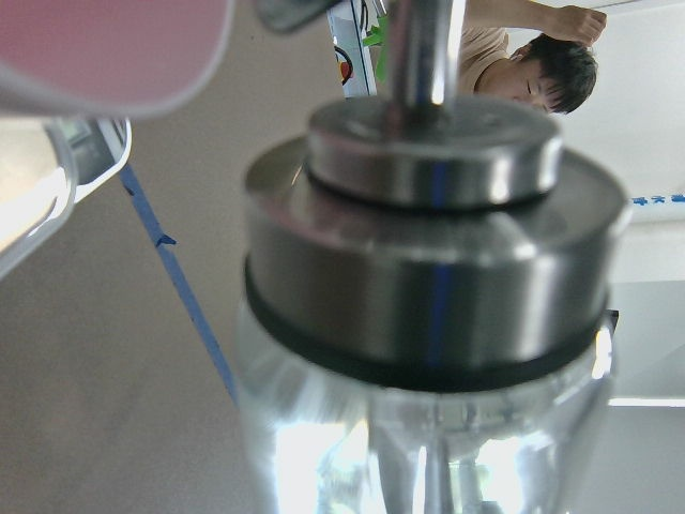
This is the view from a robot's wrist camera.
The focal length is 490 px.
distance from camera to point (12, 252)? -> 13.3 cm
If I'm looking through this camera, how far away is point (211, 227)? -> 29.5 cm
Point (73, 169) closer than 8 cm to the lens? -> no
